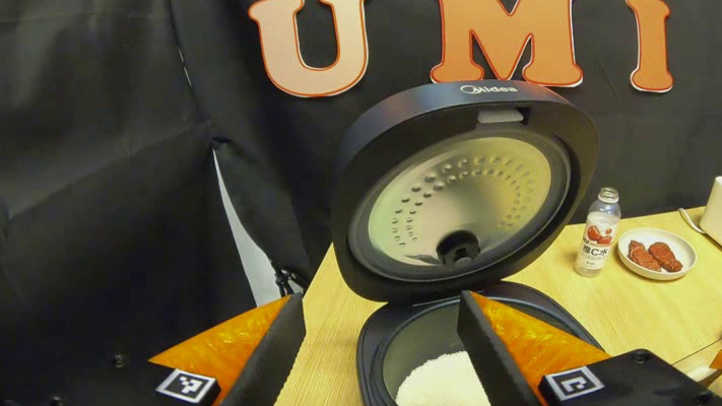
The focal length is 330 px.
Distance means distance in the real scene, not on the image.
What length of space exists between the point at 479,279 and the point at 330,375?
0.287 metres

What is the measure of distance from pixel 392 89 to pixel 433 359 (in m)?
0.601

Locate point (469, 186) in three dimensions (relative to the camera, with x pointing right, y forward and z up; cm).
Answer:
(8.5, 24.3, 1.4)

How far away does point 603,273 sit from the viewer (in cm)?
50.4

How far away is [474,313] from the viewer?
0.417ft

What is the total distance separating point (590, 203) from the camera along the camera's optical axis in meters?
0.664

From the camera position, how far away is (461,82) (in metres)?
0.186

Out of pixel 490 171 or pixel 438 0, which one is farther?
pixel 438 0

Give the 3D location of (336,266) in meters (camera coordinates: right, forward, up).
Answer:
(-0.054, 0.699, -0.159)

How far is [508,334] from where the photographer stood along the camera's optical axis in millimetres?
106

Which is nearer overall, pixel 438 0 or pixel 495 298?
pixel 495 298

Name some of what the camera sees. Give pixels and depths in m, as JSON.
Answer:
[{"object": "rice cooker", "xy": [455, 247], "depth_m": 0.290}]

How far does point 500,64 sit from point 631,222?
0.592m

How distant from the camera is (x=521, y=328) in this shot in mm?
107

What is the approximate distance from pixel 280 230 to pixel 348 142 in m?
0.885

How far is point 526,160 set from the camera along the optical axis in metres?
0.221

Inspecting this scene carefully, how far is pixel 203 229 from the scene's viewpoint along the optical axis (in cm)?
83.2

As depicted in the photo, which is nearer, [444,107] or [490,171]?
[444,107]
